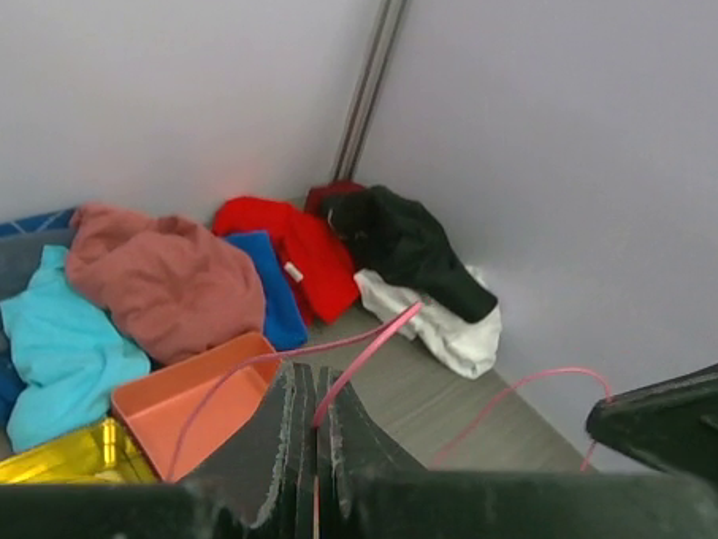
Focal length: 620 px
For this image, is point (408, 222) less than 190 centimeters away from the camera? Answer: yes
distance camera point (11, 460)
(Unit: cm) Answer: 52.4 centimeters from the camera.
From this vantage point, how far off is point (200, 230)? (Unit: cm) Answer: Roughly 71.0 centimeters from the viewpoint.
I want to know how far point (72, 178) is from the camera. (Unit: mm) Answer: Its depth is about 714 millimeters.
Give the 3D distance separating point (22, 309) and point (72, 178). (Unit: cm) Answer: Around 17.8 centimeters.
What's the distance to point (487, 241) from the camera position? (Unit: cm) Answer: About 86.9 centimeters from the camera.
